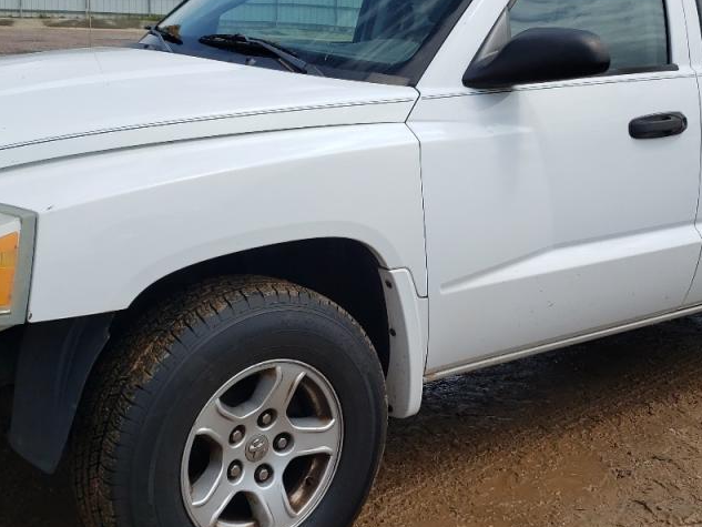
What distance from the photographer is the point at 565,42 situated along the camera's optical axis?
10.8ft

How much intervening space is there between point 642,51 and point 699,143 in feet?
1.26

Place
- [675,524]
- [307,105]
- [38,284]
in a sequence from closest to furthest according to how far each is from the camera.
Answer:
[38,284] → [307,105] → [675,524]

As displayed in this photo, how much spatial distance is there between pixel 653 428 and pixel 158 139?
8.06 ft

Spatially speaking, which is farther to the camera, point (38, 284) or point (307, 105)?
point (307, 105)

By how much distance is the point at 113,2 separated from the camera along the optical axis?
39322 millimetres

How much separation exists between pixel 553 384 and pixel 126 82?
246cm

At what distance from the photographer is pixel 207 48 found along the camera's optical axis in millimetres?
3910

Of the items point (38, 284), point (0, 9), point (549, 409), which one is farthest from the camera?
point (0, 9)

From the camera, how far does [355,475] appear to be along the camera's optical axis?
10.9ft

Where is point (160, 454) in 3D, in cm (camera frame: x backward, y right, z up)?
(-290, -46, -46)

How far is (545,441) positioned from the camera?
4.38m

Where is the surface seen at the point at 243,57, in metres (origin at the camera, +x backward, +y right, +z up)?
(-3.75, -0.35, 0.66)

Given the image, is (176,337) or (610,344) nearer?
(176,337)

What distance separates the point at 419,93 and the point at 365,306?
67 cm

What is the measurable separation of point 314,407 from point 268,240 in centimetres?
50

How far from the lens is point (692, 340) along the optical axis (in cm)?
564

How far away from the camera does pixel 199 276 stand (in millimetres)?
3112

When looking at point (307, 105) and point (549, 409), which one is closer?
point (307, 105)

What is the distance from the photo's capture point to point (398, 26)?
11.8 feet

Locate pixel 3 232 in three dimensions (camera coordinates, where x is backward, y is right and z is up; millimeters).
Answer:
(-2657, -781, 71)

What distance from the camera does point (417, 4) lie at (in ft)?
11.9

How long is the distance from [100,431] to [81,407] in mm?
123
